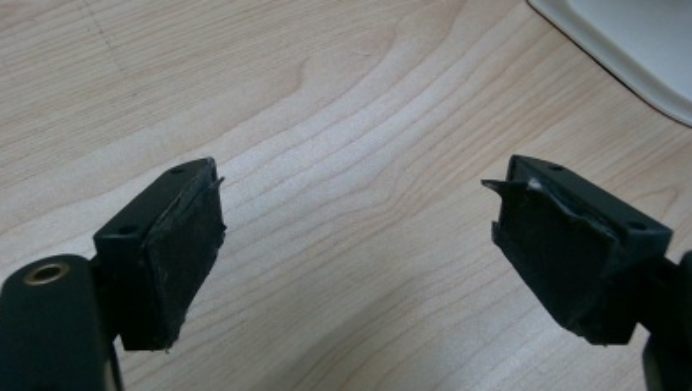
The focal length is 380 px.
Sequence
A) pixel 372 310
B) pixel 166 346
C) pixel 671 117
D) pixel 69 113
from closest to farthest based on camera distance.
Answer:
1. pixel 166 346
2. pixel 372 310
3. pixel 69 113
4. pixel 671 117

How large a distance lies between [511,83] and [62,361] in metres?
0.189

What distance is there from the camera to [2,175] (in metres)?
0.139

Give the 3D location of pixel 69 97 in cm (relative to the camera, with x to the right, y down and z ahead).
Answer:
(-11.6, -4.1, 15.5)

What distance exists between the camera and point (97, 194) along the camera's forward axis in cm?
13.9

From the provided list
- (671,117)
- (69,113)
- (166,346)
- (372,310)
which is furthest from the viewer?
(671,117)

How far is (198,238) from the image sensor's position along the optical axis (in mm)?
88

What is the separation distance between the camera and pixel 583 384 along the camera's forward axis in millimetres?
127

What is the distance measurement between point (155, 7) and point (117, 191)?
3.86 inches

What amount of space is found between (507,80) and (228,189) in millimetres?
136

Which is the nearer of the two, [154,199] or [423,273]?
[154,199]

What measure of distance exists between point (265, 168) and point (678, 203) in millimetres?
170

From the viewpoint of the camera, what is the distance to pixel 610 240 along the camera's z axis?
0.067 metres

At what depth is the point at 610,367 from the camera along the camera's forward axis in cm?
13.0

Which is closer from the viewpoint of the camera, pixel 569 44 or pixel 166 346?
pixel 166 346

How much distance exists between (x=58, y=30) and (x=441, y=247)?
0.635ft

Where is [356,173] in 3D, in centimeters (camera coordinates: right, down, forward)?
(0.4, -0.9, 15.2)

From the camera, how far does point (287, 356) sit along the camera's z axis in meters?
0.122

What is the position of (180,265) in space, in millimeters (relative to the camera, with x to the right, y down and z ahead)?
(-35, 15, 79)

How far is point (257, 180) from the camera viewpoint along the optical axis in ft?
0.484

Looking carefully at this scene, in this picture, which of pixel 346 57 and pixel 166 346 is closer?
pixel 166 346

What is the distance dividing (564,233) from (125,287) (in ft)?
0.277

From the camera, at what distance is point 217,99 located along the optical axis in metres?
0.162
